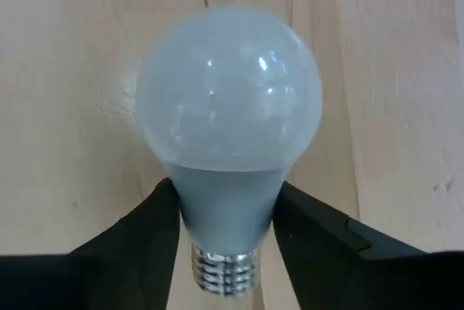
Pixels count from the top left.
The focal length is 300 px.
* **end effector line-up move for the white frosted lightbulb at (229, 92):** Left: 0.4 centimeters, then up: 4.0 centimeters
